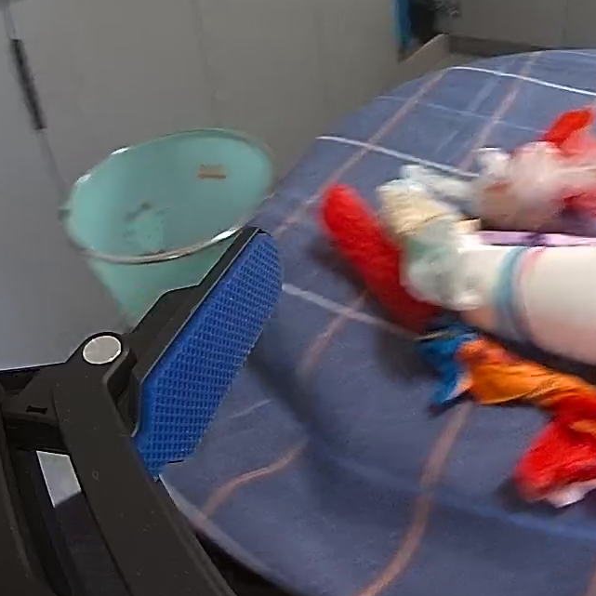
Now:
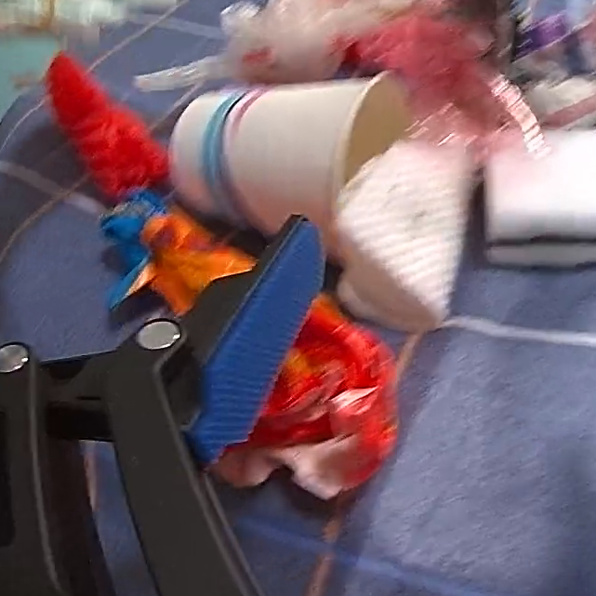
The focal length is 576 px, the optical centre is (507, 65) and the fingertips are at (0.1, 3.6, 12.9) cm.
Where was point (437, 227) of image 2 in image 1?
out of view
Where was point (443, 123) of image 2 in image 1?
out of view
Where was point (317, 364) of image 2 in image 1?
out of view
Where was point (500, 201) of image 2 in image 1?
out of view
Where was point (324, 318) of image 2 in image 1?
out of view
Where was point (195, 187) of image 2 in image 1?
[486, 316]
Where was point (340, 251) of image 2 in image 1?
out of view
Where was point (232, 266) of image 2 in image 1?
[534, 373]
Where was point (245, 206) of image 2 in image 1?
[530, 331]
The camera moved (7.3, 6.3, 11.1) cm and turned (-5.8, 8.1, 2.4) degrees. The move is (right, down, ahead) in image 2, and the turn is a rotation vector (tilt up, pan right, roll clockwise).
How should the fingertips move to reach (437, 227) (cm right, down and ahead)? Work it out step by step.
In image 1: out of view, so can't triangulate
Estimated depth ≈ 19.8 cm
Right of the camera ≈ -2.5 cm
Down from the camera ≈ 5.8 cm
Offset = (right, down, depth) - fingertips = (-2.5, 5.8, 19.8) - (0.1, 3.6, 12.9) = (-2.6, 2.2, 6.9) cm
Between the fingers? no
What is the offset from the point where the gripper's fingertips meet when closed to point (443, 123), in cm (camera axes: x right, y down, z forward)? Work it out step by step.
In image 1: out of view, so can't triangulate
Estimated depth ≈ 22.0 cm
Right of the camera = (x - centre x) · depth / focal length = (443 - 507) · 22.0 / 576 = -2.4 cm
Down from the camera = (y - centre y) · depth / focal length = (123 - 65) · 22.0 / 576 = 2.2 cm
Offset = (right, down, depth) - fingertips = (-2.4, 2.2, 22.0) - (0.1, 3.6, 12.9) = (-2.5, -1.4, 9.1) cm
Between the fingers? no
